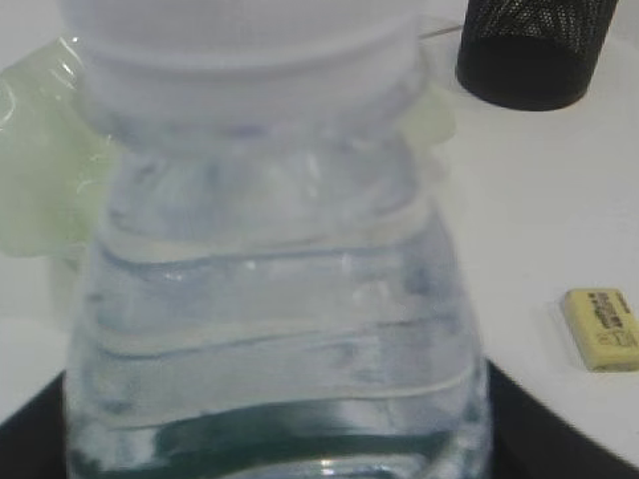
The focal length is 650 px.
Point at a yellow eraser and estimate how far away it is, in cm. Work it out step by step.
Position in the image: (607, 333)
Edges: (577, 344), (634, 316)
Size in the image = sqrt((634 - 577)^2 + (344 - 316)^2) = 64 px
Physical size ≈ 2.5 cm
Depth = focal length * physical size / size in the image = 650 * 2.5 / 64 = 25.4 cm
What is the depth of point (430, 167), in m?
0.348
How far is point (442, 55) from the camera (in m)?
0.438
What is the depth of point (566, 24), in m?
0.350
